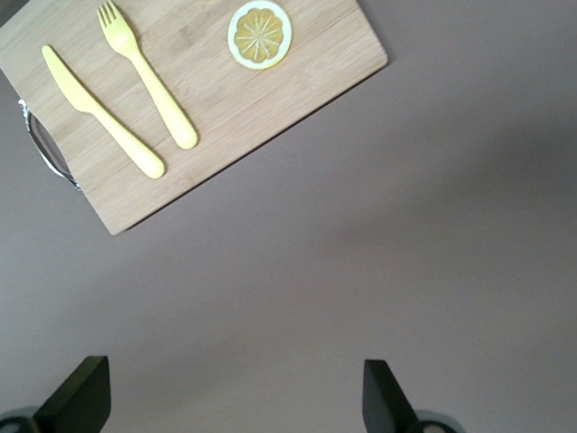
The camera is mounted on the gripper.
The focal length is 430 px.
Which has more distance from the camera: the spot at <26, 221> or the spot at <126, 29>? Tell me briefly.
The spot at <26, 221> lies farther out.
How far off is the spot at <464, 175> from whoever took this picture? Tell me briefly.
408 mm or so.
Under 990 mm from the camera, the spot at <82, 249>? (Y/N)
Y
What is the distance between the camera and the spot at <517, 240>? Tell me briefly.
I'd estimate 416 mm.
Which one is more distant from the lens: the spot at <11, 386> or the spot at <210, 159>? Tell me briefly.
Farther: the spot at <11, 386>
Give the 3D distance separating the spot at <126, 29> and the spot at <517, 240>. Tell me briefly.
Roughly 419 mm in a straight line.
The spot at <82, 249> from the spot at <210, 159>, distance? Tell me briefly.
It comes to 195 mm.
